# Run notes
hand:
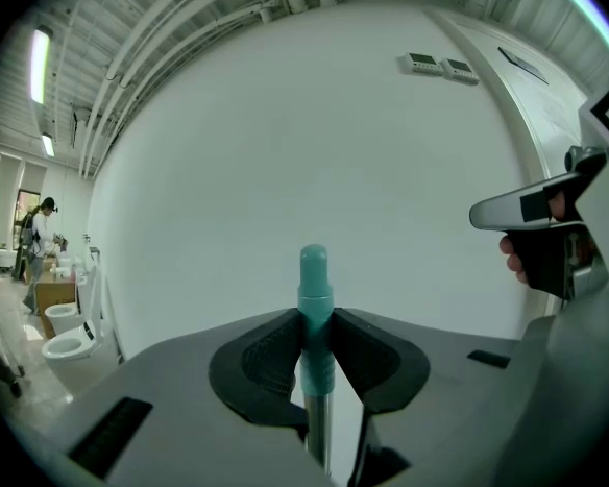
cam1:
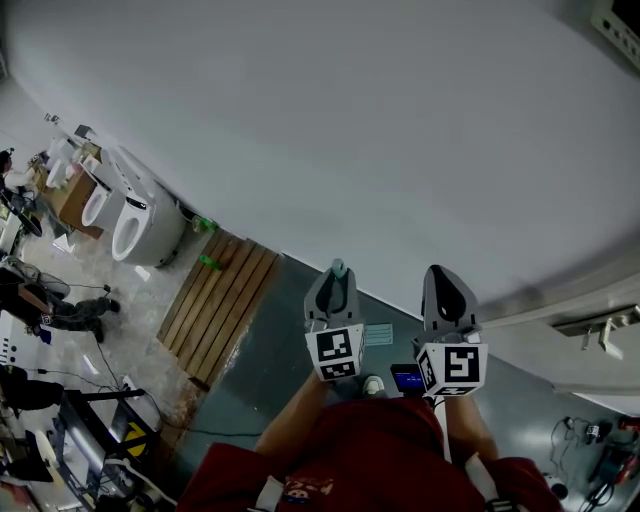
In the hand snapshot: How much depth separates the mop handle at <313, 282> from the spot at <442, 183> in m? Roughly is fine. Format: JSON {"result_m": 0.11}
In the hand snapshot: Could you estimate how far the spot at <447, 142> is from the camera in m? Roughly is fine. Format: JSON {"result_m": 0.20}
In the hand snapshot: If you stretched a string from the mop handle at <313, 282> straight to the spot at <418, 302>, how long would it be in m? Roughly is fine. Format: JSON {"result_m": 0.23}
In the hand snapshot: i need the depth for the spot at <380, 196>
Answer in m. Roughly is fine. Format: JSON {"result_m": 0.24}
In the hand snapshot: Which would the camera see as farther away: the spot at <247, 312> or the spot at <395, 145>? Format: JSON {"result": "spot at <247, 312>"}
